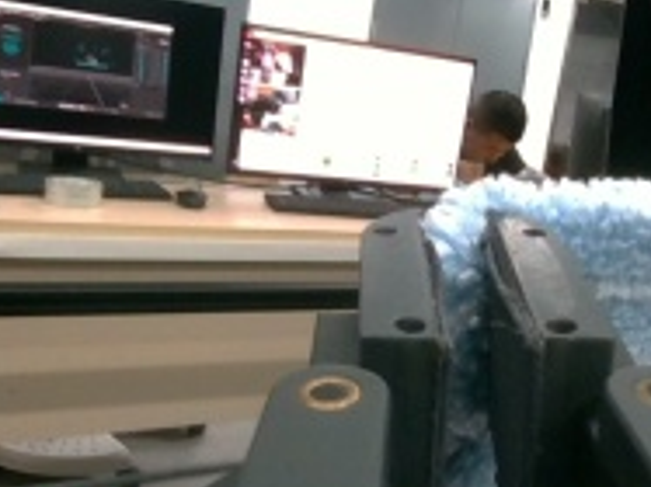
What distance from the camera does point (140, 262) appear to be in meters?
1.362

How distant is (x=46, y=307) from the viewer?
1.028 meters

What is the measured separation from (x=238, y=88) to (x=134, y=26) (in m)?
0.263

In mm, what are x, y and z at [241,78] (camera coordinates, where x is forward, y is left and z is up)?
(1750, 189, 382)

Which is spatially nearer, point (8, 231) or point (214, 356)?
point (8, 231)

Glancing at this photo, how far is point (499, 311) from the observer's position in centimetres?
8.8

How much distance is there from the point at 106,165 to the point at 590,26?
4.494 meters

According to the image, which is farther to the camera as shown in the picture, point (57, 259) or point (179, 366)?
point (179, 366)

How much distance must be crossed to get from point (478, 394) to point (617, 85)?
4.915 ft

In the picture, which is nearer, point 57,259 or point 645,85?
point 57,259

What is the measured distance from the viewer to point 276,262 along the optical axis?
149.5 centimetres

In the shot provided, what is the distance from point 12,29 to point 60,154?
10.83 inches

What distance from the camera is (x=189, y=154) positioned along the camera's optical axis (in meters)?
1.774

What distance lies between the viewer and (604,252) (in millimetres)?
105

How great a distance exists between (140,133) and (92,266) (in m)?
0.479

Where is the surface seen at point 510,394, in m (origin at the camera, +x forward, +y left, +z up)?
(0.083, -0.021, -0.017)

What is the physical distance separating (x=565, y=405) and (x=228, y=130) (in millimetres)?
1744

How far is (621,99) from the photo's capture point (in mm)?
1451

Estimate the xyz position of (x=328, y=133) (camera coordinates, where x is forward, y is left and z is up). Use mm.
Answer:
(1847, -12, 269)

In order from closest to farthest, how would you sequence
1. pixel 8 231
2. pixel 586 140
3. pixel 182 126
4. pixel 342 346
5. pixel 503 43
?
pixel 342 346 < pixel 8 231 < pixel 182 126 < pixel 586 140 < pixel 503 43

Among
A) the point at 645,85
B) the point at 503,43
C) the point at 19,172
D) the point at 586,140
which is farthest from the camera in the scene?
the point at 503,43

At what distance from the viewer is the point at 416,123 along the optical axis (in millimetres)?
1909

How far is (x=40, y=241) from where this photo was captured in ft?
4.152
